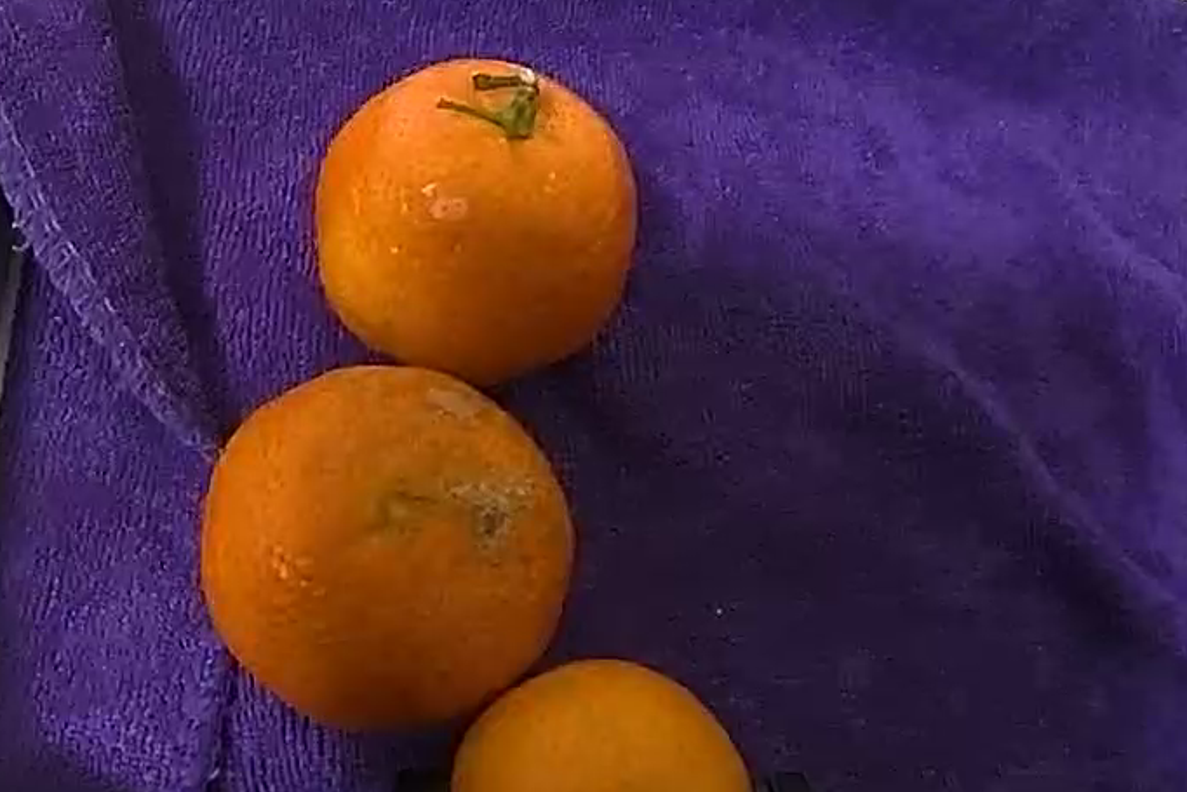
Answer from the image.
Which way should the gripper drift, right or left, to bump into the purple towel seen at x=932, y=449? right
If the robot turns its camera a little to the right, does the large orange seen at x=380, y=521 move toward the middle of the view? no
